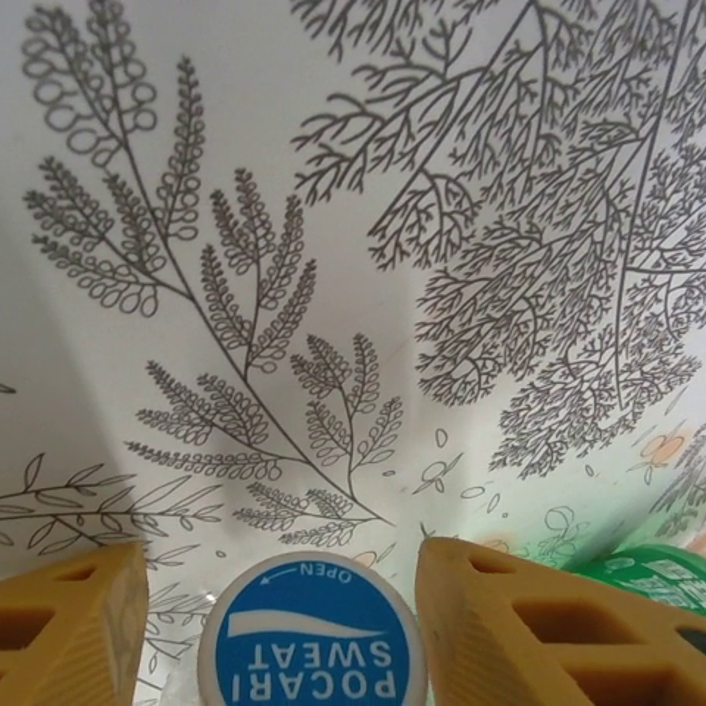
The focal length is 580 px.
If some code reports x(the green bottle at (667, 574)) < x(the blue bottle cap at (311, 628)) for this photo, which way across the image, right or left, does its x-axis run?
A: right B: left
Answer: B
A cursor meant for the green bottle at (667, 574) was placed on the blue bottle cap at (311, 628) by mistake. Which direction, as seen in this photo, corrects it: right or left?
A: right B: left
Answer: A
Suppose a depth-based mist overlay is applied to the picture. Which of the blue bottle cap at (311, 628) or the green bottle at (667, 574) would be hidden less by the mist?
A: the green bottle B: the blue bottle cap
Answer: B
